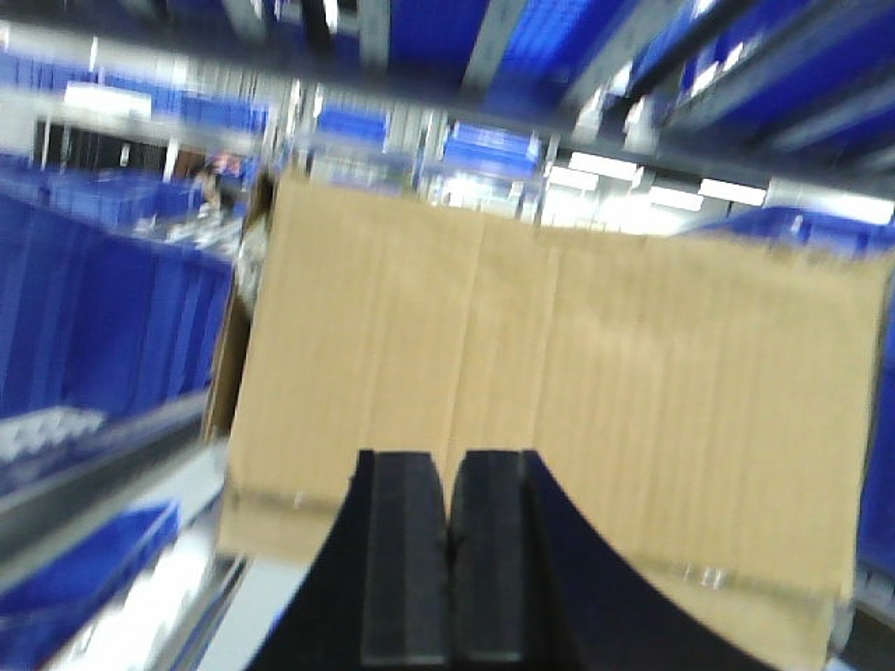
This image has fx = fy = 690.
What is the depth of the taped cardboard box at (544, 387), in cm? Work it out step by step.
Real span ~ 31.3 cm
Opposite edges: (249, 346), (867, 433)
Span in the image = sqrt((867 - 249)**2 + (433 - 346)**2) = 624 px
Distance = focal length * real span / span in the image = 690 * 31.3 / 624 = 34.6 cm
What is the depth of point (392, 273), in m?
0.353
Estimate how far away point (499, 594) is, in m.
0.082
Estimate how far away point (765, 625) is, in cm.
34.4
